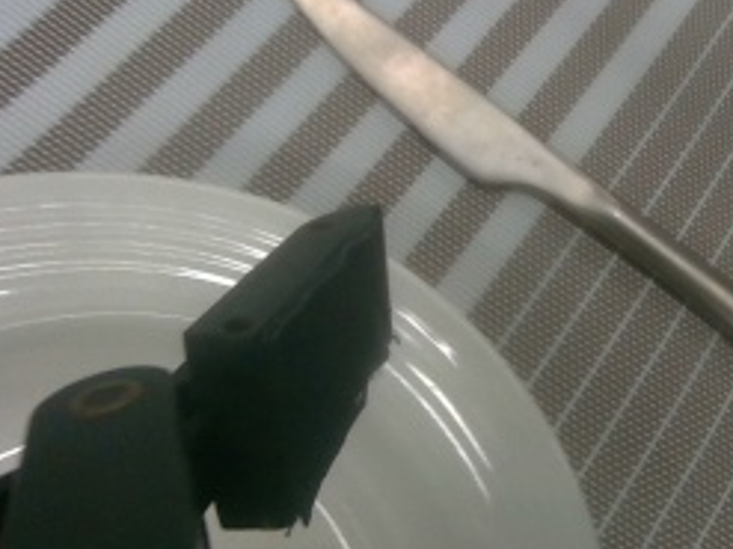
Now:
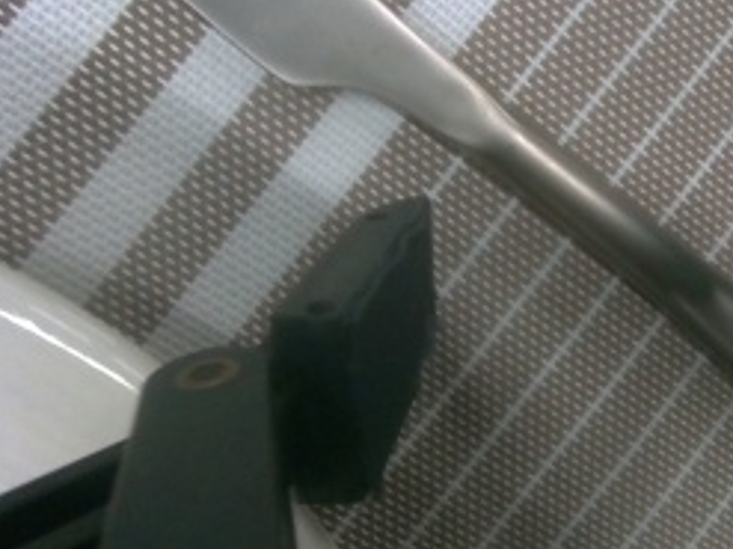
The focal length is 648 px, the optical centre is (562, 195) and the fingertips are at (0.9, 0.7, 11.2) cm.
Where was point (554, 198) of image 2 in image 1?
[642, 250]
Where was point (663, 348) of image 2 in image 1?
[721, 356]
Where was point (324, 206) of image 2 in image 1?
[500, 260]
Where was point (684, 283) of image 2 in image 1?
[731, 307]
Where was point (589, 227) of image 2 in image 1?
[665, 269]
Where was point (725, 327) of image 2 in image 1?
out of view
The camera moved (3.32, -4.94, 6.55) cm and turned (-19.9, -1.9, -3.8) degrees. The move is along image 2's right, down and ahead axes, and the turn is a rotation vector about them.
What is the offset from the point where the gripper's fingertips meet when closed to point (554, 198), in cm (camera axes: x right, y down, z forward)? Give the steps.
In image 1: (642, 250)
Lens distortion: small
With the camera's turn undone = (642, 250) rotated by (19.9, 1.9, 3.8) degrees = (671, 27)
Disparity in y = 27 − 198 = -171 px
Pixels from centre = 27 − 195 = -168 px
Depth = (focal length × move down − pixels from centre × move ahead) / disparity = (648 × (-4.94) − (-168) × 6.55) / (-171) = (-3201.12 − (-1100.4)) / (-171) = -2100.72 / (-171) = 12.3 cm
Right of the camera = (x − centre x) × depth / focal length = (554 − 562) × 12.3 / 648 = -0.2 cm
Down from the camera = (y − centre y) × depth / focal length = (198 − 195) × 12.3 / 648 = 0.1 cm
Offset = (right, down, depth) − fingertips = (-0.2, 0.1, 12.3) − (0.9, 0.7, 11.2) = (-1.1, -0.6, 1.1) cm
Between the fingers? maybe
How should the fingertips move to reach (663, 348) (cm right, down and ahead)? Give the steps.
In image 1: (721, 356)
Lens distortion: small
With the camera's turn undone = (721, 356) rotated by (19.9, 1.9, 3.8) degrees = (736, 139)
Disparity in y = 139 − 348 = -209 px
Pixels from centre = 139 − 195 = -56 px
Depth = (focal length × move down − pixels from centre × move ahead) / disparity = (648 × (-4.94) − (-56) × 6.55) / (-209) = (-3201.12 − (-366.8)) / (-209) = -2834.32 / (-209) = 13.6 cm
Right of the camera = (x − centre x) × depth / focal length = (663 − 562) × 13.6 / 648 = 2.1 cm
Down from the camera = (y − centre y) × depth / focal length = (348 − 195) × 13.6 / 648 = 3.2 cm
Offset = (right, down, depth) − fingertips = (2.1, 3.2, 13.6) − (0.9, 0.7, 11.2) = (1.2, 2.5, 2.4) cm
Between the fingers? no
